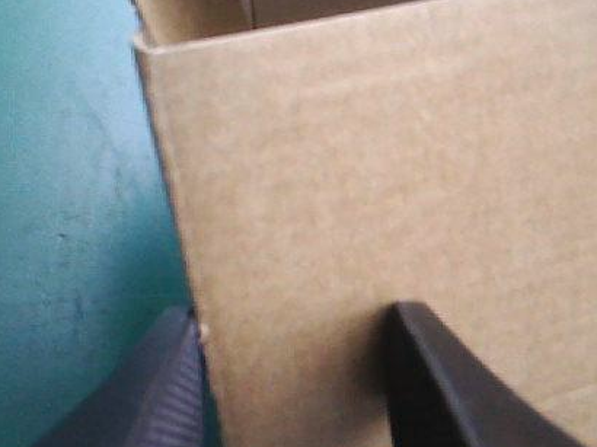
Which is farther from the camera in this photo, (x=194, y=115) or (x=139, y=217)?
(x=139, y=217)

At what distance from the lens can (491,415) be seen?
0.085 metres

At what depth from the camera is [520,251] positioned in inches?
4.85

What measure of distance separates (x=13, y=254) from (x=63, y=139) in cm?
5.2

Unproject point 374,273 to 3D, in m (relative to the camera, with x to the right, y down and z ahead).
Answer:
(0.012, 0.008, 0.115)

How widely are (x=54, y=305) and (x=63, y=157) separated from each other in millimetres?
61

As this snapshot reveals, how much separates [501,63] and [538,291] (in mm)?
42

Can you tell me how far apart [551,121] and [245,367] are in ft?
0.205

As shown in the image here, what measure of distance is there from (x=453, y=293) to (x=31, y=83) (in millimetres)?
238

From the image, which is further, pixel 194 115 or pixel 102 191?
pixel 102 191

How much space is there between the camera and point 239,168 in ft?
0.342

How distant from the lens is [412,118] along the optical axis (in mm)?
108

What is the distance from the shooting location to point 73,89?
30.6 cm

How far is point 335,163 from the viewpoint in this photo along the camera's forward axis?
107 millimetres

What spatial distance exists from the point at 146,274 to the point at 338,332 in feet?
0.651

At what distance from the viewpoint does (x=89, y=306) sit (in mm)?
293

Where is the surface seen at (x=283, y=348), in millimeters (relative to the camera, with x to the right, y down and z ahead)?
(-2, 20, 115)

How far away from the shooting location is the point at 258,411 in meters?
0.118

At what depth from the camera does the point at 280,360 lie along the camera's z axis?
11.5 centimetres

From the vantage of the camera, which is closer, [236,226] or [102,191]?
[236,226]

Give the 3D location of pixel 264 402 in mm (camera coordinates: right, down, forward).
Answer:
(-5, 28, 117)
